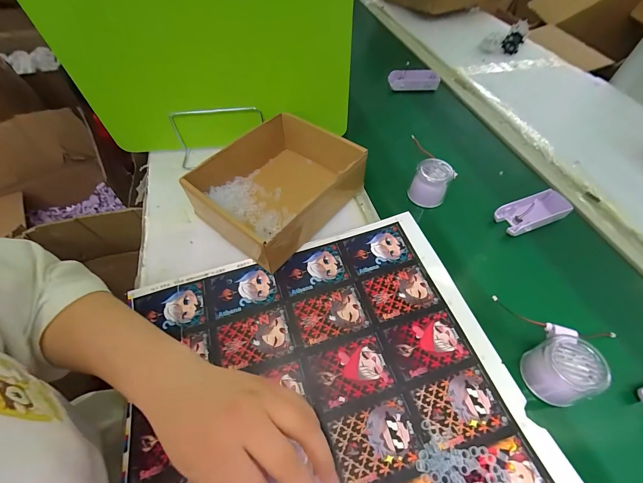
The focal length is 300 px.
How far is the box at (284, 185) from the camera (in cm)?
44.2
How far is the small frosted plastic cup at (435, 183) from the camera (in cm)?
48.6
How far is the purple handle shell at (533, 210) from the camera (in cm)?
46.0
